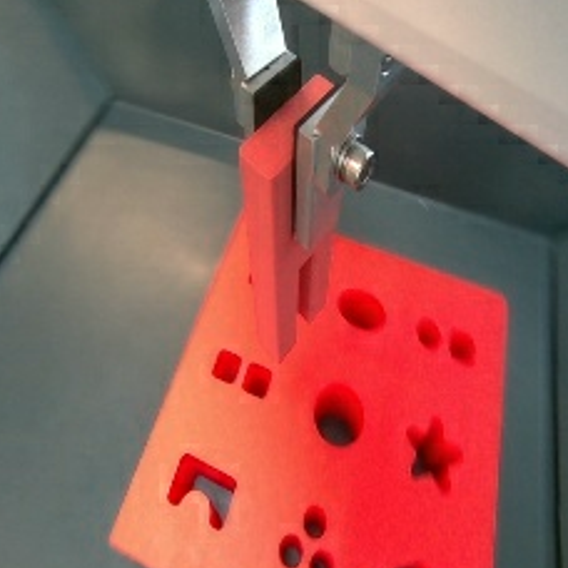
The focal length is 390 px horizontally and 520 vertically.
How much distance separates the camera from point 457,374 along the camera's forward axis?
289 mm

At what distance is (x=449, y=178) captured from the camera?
40.4 centimetres

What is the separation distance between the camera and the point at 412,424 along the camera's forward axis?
10.80 inches

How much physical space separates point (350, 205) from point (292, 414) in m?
0.208

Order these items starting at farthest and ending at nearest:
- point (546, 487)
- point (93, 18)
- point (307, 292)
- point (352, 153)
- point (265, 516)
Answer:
point (93, 18), point (546, 487), point (265, 516), point (307, 292), point (352, 153)

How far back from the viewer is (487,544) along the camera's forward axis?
243 mm

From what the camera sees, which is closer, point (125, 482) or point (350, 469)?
point (350, 469)

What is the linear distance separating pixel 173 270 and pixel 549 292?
366mm

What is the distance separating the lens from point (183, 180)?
1.447 feet

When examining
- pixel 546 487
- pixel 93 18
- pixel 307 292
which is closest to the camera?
pixel 307 292

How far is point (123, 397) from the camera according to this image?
335 mm

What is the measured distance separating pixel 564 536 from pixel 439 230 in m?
0.221

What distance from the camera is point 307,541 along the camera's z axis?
0.800 feet

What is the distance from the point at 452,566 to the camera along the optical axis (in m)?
0.238

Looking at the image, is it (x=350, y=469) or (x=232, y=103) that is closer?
(x=350, y=469)

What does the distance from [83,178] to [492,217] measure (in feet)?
1.491

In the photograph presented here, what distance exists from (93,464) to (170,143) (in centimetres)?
28.6

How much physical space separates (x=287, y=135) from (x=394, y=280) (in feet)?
0.715

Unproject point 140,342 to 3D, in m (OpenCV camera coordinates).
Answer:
(-0.133, 0.041, 0.357)

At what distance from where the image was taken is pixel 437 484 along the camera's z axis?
0.270 m

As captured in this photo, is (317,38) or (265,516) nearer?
(265,516)

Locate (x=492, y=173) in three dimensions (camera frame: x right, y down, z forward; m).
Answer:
(0.204, -0.082, 0.385)

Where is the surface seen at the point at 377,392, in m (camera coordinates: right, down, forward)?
(0.068, 0.059, 0.284)
